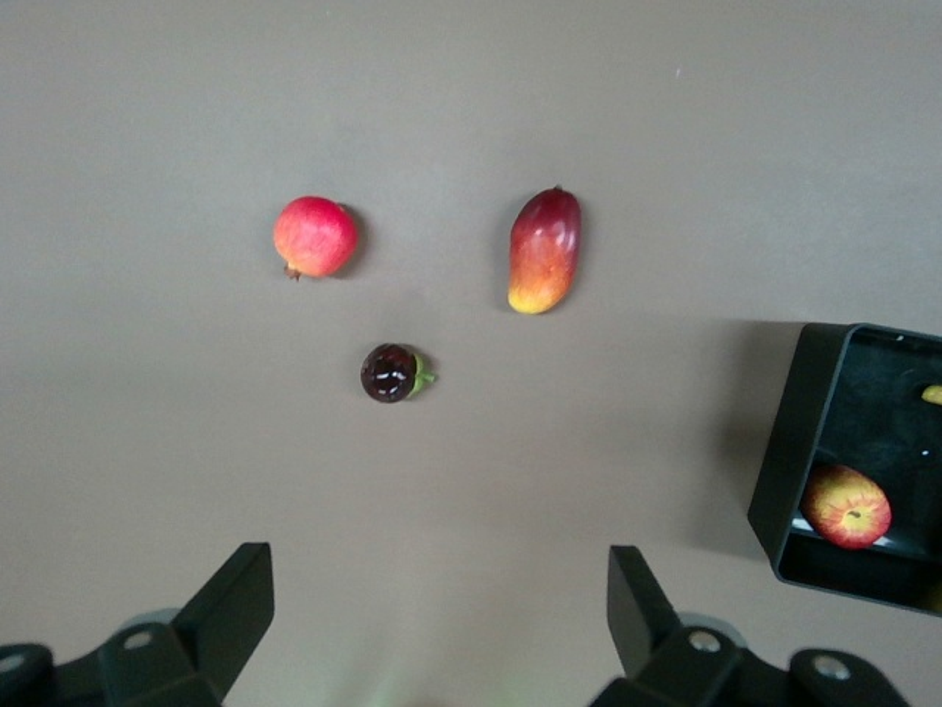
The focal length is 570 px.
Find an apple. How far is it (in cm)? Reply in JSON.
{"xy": [845, 507], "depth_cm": 53.2}
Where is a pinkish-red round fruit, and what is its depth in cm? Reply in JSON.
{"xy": [315, 234], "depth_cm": 54.8}
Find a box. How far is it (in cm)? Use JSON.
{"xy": [855, 411], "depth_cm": 57.9}
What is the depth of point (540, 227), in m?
0.530
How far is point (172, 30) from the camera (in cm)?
59.2
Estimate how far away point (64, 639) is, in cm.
75.0
